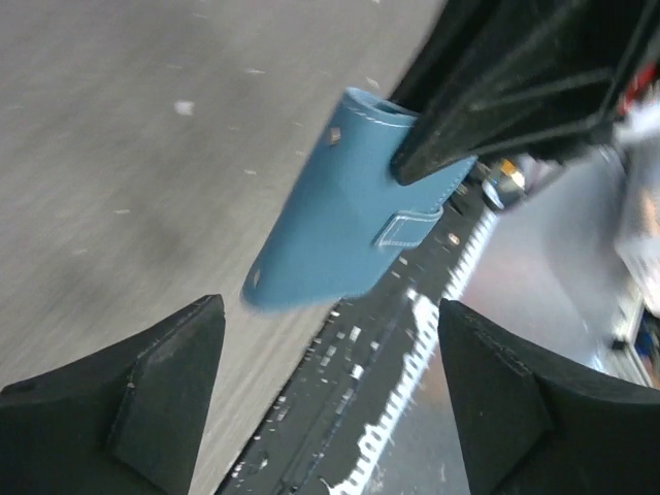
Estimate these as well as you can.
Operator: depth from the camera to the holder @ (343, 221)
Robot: 0.178 meters
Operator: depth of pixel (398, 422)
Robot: 0.427 meters
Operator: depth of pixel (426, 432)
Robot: 0.450 meters
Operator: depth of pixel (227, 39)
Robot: 0.327 meters
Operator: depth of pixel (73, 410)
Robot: 0.064 meters
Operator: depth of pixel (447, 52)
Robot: 0.153 meters
